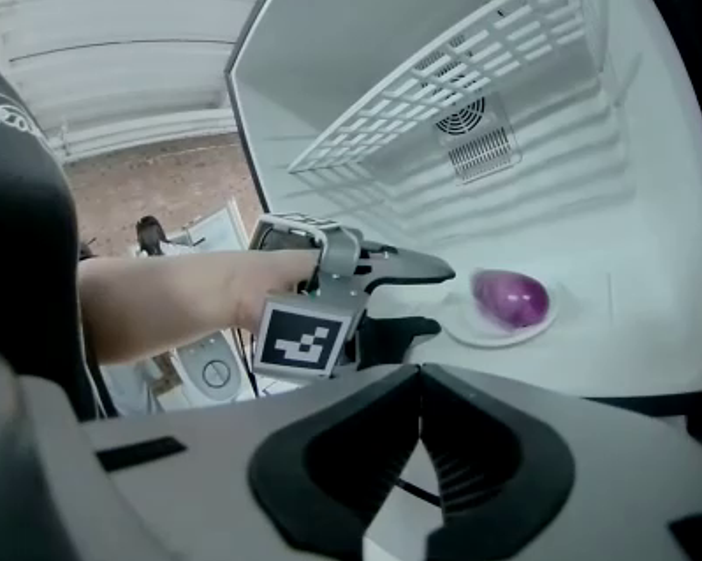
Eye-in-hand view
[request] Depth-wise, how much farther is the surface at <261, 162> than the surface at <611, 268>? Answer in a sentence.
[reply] Measured from the camera, the surface at <261, 162> sits behind the surface at <611, 268> by 5 in.
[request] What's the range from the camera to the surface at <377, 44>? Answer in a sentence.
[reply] The distance from the camera to the surface at <377, 44> is 11 in.
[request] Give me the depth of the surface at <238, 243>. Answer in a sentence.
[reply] The surface at <238, 243> sits 70 in from the camera.
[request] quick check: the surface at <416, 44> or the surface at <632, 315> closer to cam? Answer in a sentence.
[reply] Between the surface at <416, 44> and the surface at <632, 315>, the lens is nearest to the surface at <632, 315>.
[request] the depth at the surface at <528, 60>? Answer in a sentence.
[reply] In camera coordinates, the surface at <528, 60> has a depth of 6 in.
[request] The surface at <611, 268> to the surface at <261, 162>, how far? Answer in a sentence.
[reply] Taking depth into account, the surface at <611, 268> and the surface at <261, 162> are 17 in apart.
